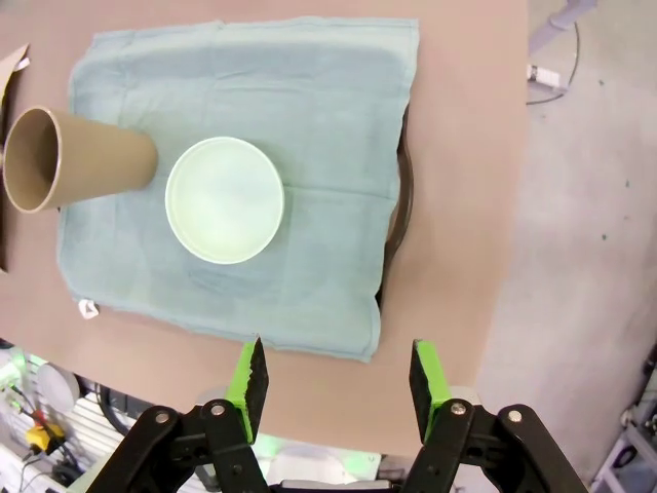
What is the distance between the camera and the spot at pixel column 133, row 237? 0.396 metres
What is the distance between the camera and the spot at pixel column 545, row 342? 1.287 metres
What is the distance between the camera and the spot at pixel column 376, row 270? 0.356 metres
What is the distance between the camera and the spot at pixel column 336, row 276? 0.374 metres
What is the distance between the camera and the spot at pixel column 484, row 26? 0.313 metres
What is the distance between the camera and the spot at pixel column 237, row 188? 0.345 metres
